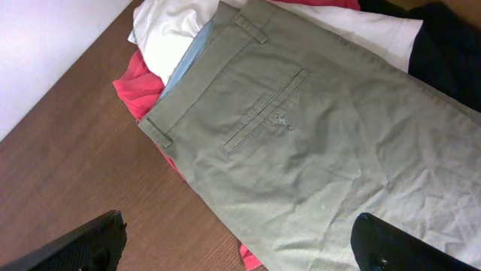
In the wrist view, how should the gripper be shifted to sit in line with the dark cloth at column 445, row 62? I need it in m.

0.228 m to the right and 0.032 m up, roughly.

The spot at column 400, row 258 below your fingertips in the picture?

Yes.

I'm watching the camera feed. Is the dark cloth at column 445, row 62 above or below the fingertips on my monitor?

The dark cloth at column 445, row 62 appears above the fingertips in the picture.

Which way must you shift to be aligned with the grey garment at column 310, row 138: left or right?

Right, that's it.

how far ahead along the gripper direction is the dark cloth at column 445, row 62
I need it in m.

About 0.206 m.

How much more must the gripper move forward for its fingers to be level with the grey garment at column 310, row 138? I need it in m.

The grey garment at column 310, row 138 is 0.169 m ahead.

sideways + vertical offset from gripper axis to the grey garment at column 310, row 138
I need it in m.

To center the grey garment at column 310, row 138 on the tool axis, the gripper moves 0.077 m to the right and 0.044 m down.

